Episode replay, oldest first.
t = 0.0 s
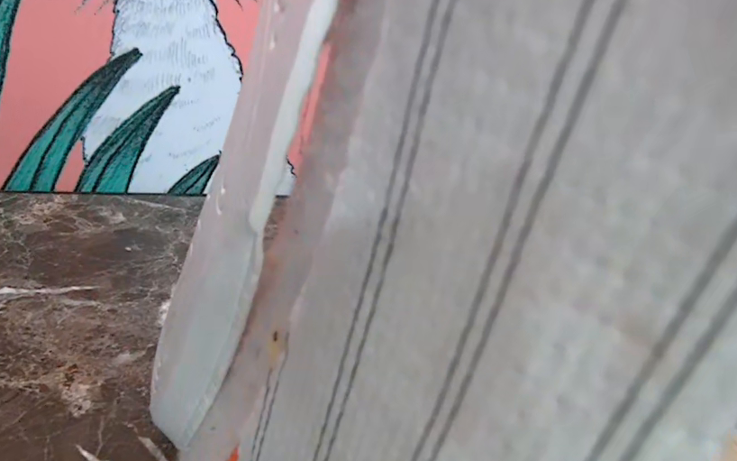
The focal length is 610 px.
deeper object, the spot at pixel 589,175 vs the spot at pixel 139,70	The spot at pixel 139,70.
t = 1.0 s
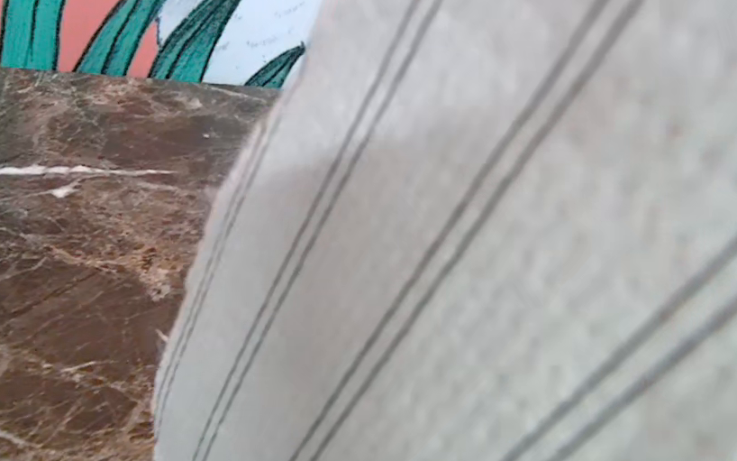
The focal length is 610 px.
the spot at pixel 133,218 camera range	0.25m.
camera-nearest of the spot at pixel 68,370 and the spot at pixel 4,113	The spot at pixel 68,370.
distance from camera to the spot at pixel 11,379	0.18m.
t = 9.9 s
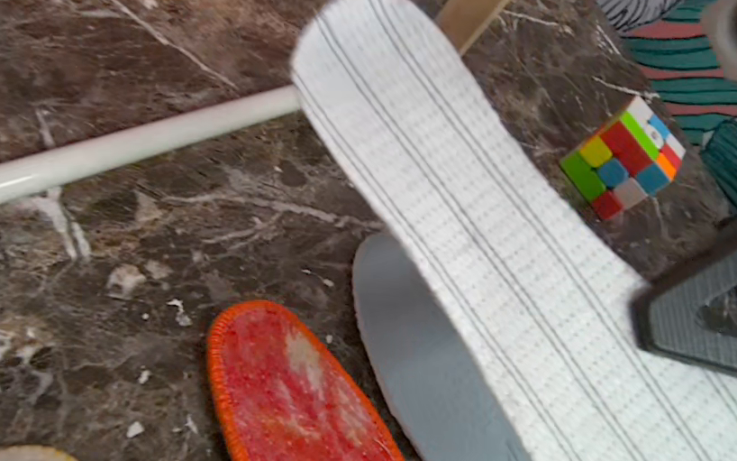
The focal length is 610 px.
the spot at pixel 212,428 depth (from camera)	0.23m.
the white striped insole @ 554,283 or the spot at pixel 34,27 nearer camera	The white striped insole @ 554,283.
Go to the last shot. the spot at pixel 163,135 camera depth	0.26m.
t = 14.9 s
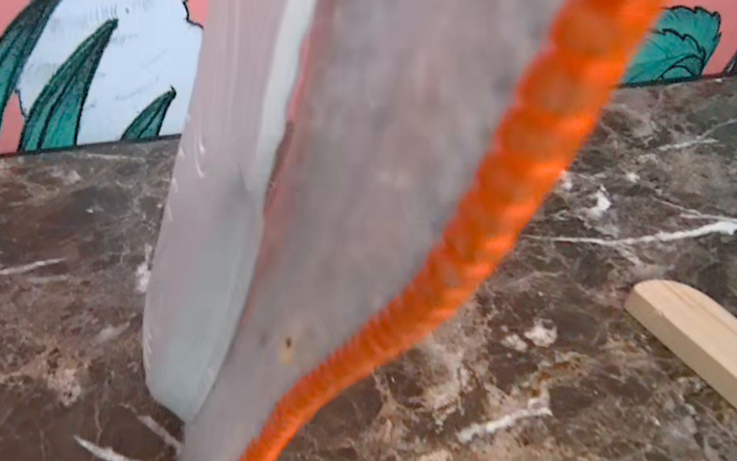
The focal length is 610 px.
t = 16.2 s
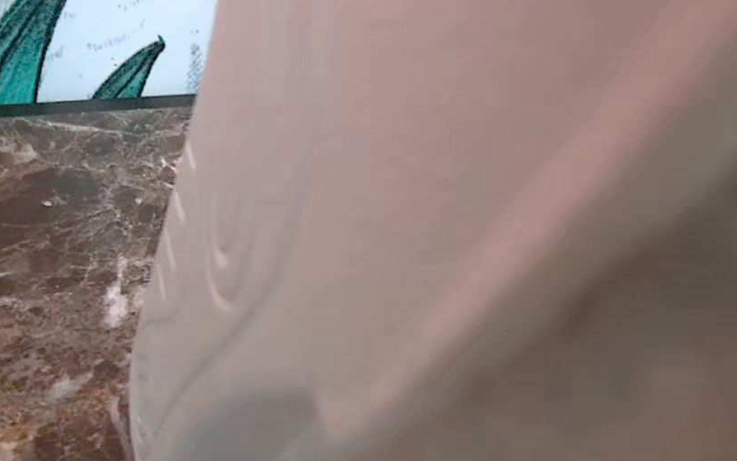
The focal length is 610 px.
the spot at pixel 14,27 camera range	0.26m.
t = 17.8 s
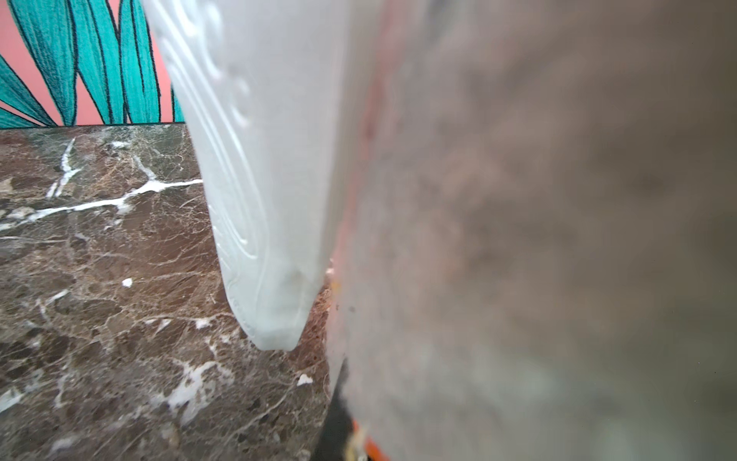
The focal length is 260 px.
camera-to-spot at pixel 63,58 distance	0.24m.
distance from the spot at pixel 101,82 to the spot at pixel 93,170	0.10m.
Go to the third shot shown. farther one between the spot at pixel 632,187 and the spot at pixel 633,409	The spot at pixel 632,187.
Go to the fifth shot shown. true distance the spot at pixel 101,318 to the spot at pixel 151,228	0.04m.
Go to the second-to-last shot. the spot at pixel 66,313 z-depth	0.19m.
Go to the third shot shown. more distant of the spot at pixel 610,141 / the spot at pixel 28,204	The spot at pixel 610,141.
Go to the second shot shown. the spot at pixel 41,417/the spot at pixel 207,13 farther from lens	The spot at pixel 207,13.
